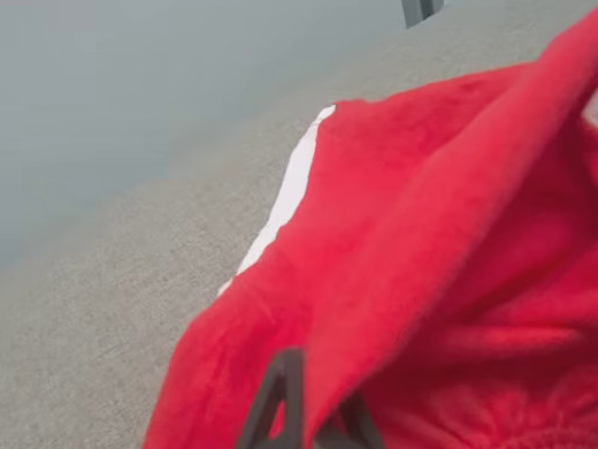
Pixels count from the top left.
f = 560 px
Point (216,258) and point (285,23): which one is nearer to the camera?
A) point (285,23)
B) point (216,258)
B) point (216,258)
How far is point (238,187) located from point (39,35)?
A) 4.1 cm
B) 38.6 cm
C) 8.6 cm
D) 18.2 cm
B) 38.6 cm
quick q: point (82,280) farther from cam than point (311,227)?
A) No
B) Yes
B) Yes
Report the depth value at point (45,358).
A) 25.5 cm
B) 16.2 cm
A) 25.5 cm
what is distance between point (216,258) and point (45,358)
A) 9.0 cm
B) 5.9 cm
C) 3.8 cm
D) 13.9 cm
A) 9.0 cm
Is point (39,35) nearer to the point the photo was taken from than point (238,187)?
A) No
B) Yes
A) No
